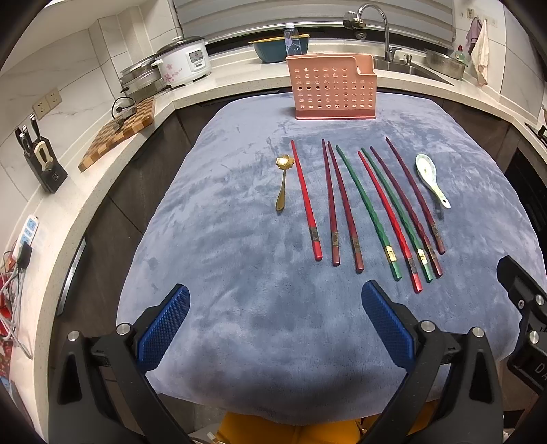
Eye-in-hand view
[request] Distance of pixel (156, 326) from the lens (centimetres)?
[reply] 7.2 cm
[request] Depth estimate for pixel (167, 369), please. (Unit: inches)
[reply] 6.3 in
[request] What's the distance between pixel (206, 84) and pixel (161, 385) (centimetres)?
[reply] 86.7 cm
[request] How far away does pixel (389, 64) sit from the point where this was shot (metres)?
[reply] 0.738 m
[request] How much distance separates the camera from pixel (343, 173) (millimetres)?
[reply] 289 mm
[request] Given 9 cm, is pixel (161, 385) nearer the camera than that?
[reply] no
